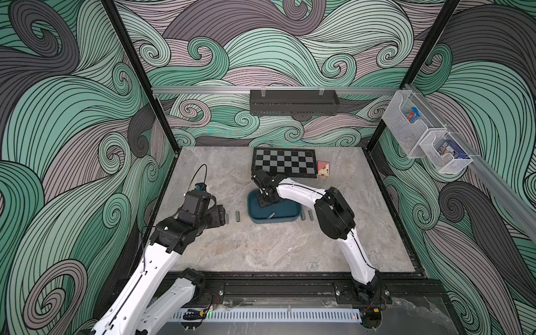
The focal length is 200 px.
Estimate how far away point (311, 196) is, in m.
0.61
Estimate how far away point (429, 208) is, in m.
0.83
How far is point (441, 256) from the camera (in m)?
0.77
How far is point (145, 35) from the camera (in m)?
0.81
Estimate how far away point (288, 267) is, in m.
0.81
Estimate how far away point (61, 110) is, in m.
0.57
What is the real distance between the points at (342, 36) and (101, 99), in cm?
93.3
